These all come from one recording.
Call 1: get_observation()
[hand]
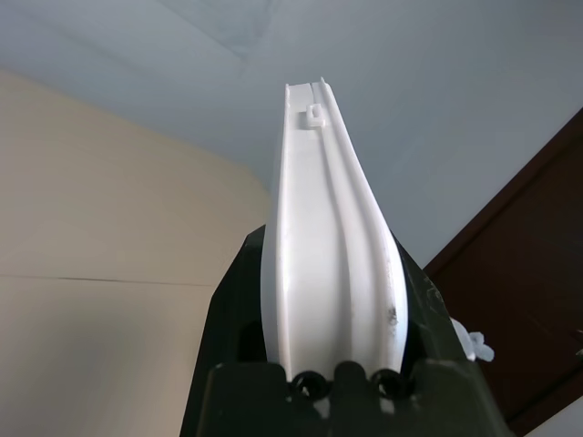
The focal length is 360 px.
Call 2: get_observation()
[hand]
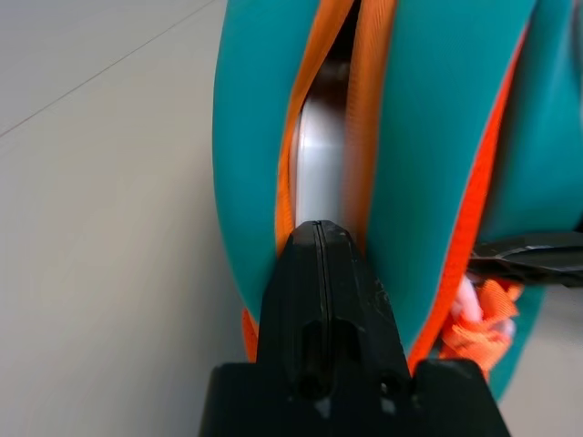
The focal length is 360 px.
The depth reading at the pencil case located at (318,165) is 11.5 centimeters.
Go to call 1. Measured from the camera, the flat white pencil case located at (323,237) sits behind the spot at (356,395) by 2.7 centimeters.
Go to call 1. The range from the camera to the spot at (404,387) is 6.4 centimeters.
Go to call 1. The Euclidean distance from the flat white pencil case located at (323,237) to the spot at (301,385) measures 3.4 centimeters.
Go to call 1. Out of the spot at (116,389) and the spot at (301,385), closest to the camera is the spot at (301,385).
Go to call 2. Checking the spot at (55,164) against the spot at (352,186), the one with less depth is the spot at (352,186).
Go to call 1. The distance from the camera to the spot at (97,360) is 38.3 centimeters.
